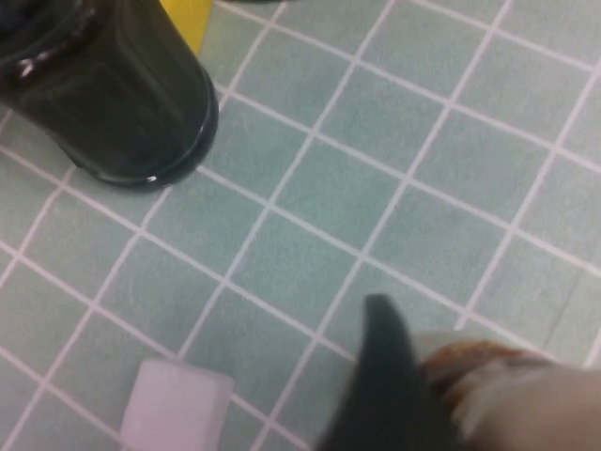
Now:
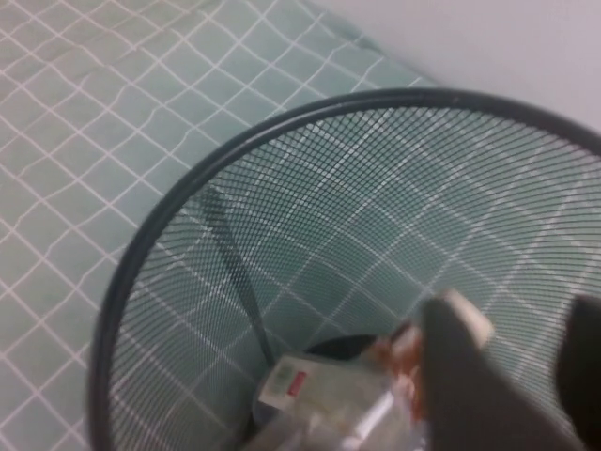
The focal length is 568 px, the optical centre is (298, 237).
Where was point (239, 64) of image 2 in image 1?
out of view
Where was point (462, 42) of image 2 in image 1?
out of view
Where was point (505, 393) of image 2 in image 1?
on the gripper
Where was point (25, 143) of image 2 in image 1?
out of view
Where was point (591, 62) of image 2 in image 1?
out of view
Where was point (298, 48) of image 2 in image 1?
out of view
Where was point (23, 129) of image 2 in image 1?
out of view
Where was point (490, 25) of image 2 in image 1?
out of view
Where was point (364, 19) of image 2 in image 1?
out of view
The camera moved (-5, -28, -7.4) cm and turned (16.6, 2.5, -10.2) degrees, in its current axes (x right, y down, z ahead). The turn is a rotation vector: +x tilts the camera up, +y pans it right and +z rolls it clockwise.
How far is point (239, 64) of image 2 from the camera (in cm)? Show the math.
Same point in image 1: out of view, so can't triangulate
Depth: about 63.3 cm
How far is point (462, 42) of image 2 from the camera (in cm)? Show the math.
Same point in image 1: out of view, so can't triangulate
Depth: about 51.9 cm
